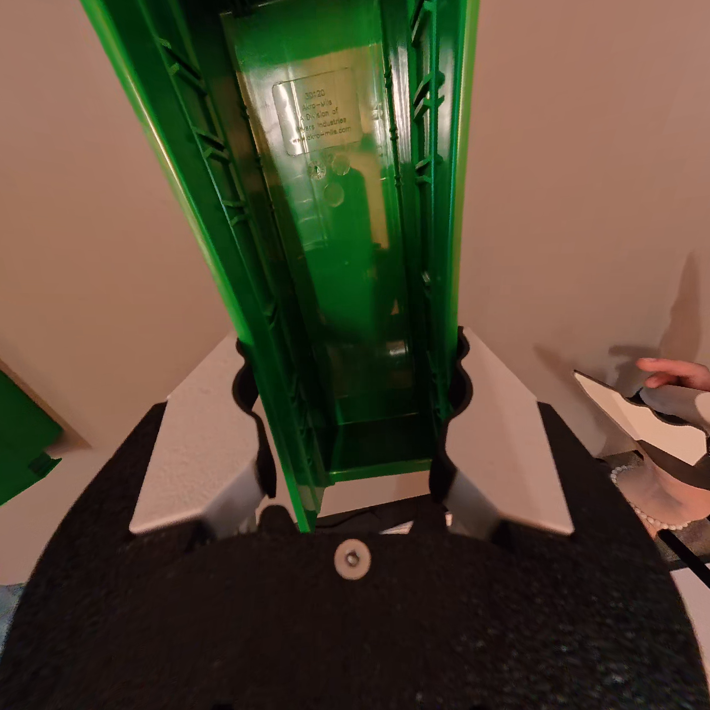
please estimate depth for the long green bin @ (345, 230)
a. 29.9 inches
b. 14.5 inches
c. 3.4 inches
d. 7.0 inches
d

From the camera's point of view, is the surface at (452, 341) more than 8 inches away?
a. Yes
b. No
b

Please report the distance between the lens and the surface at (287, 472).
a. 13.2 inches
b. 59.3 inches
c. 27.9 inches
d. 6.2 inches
d

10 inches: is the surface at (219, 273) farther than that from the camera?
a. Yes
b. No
b

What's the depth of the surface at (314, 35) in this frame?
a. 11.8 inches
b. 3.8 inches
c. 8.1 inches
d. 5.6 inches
d

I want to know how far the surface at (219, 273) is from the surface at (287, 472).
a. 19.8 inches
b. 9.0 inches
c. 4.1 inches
c

